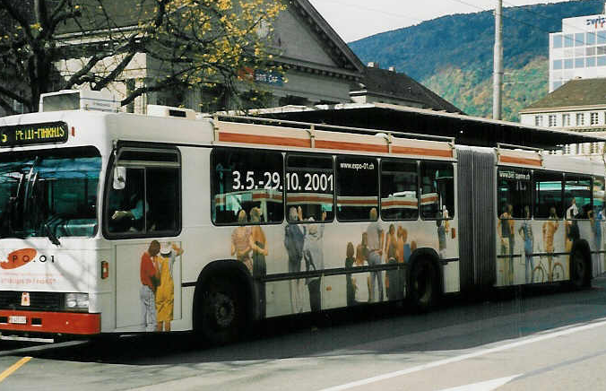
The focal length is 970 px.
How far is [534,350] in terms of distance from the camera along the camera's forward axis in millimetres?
11773

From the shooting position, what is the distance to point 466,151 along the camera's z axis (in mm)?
18394

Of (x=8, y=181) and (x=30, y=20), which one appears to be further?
(x=30, y=20)

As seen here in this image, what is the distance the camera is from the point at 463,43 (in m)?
29.0

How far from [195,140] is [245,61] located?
29.0 feet

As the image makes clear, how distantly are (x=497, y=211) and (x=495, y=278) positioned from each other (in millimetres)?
1342

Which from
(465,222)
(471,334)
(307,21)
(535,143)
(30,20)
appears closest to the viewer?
(471,334)

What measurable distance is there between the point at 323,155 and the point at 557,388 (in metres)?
6.30

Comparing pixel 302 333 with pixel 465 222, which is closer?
pixel 302 333

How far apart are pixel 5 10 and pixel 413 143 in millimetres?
8353

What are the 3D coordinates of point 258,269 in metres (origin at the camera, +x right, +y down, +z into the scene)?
(-0.60, 1.00, 13.14)

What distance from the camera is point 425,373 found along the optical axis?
10128 mm

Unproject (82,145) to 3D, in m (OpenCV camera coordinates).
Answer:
(-2.55, -0.57, 11.20)

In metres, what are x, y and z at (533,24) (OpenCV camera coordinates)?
(7.93, -5.87, 33.25)

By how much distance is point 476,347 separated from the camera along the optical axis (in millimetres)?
12169

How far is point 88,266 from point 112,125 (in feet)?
5.38

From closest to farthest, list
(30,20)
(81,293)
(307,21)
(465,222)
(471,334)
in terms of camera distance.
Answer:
(81,293)
(471,334)
(465,222)
(30,20)
(307,21)

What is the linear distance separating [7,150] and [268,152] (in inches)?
137

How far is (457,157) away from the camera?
18.1 meters

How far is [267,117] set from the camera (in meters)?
23.8

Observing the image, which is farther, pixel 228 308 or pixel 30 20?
pixel 30 20

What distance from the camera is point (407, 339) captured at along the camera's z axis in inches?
522

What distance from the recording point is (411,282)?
54.1 ft
